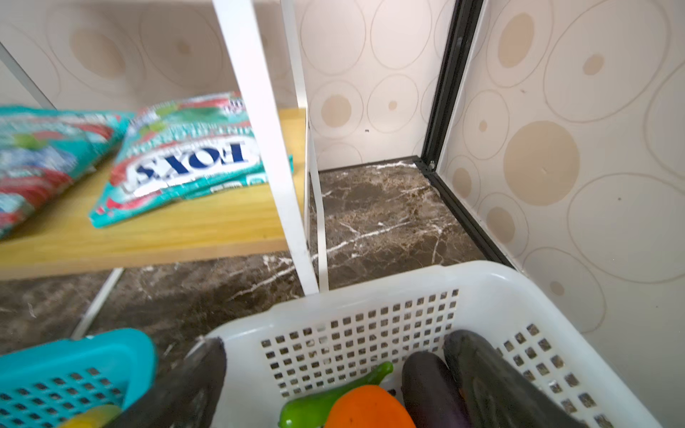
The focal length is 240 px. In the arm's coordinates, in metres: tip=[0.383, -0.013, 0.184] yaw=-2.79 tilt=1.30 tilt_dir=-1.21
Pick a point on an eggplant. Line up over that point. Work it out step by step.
Eggplant: at (430, 389)
Where the gripper would land: (346, 410)
Error right in the image: about 0.067 m
Error up in the image: about 0.015 m
Image right, in the arm's axes = (cos(yaw), sin(yaw)) = (cos(-2.79), sin(-2.79)) = (-0.939, -0.344)
Image up, in the arm's axes = (-sin(yaw), cos(yaw)) = (0.344, -0.939)
Move = error right * image right + error up * image up = 0.067 * (-0.939, -0.344) + 0.015 * (0.344, -0.939) = (-0.058, -0.037) m
Goal = tip + move = (0.383, -0.013) + (-0.058, -0.037) = (0.325, -0.050) m
Distance to move = sqrt((-0.058)^2 + (-0.037)^2) = 0.069 m
Lined up to begin with (within 0.02 m)? 0.069 >= 0.02, so no
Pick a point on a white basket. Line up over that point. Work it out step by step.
White basket: at (407, 282)
Where the gripper would land: (346, 410)
Error right in the image: about 0.052 m
Error up in the image: about 0.068 m
Image right, in the arm's axes = (cos(yaw), sin(yaw)) = (cos(-2.79), sin(-2.79)) = (-0.939, -0.344)
Image up, in the arm's axes = (-sin(yaw), cos(yaw)) = (0.344, -0.939)
Move = error right * image right + error up * image up = 0.052 * (-0.939, -0.344) + 0.068 * (0.344, -0.939) = (-0.025, -0.082) m
Goal = tip + move = (0.383, -0.013) + (-0.025, -0.082) = (0.358, -0.095) m
Distance to move = sqrt((-0.025)^2 + (-0.082)^2) = 0.086 m
Lined up to begin with (within 0.02 m)? 0.086 >= 0.02, so no
